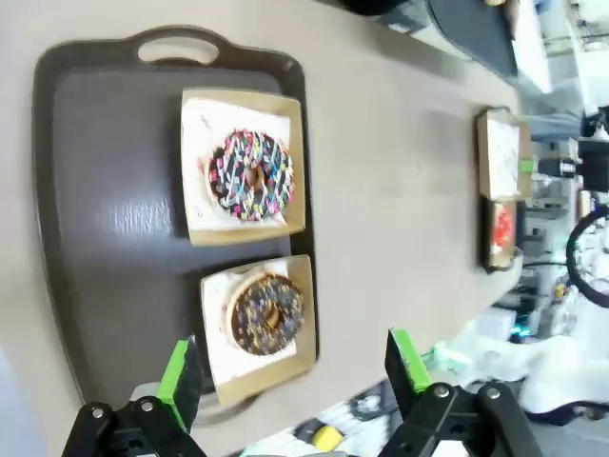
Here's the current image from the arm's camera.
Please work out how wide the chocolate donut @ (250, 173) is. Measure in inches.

about 3.5 in

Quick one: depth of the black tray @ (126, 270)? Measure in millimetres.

about 300 mm

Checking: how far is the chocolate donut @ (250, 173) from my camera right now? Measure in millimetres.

about 328 mm

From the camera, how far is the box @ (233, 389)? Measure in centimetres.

about 34.2 cm

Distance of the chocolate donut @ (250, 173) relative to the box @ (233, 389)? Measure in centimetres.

about 22.9 cm

